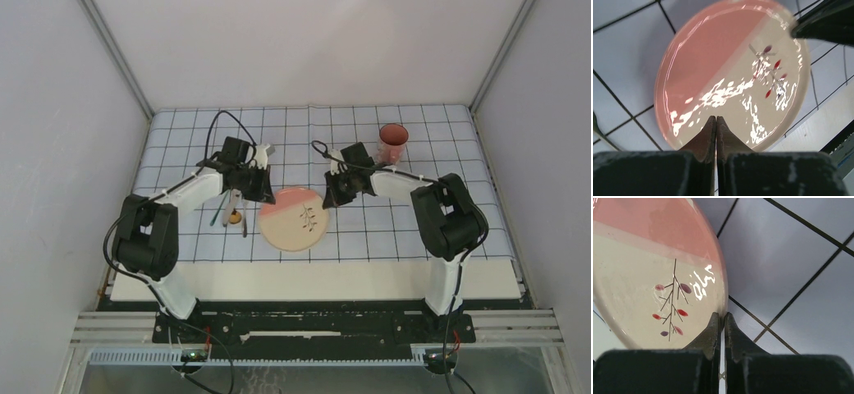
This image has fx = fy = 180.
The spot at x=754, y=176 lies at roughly 0.031 m from the camera.
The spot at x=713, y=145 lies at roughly 0.085 m from the camera.
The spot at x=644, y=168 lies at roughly 0.031 m from the camera.
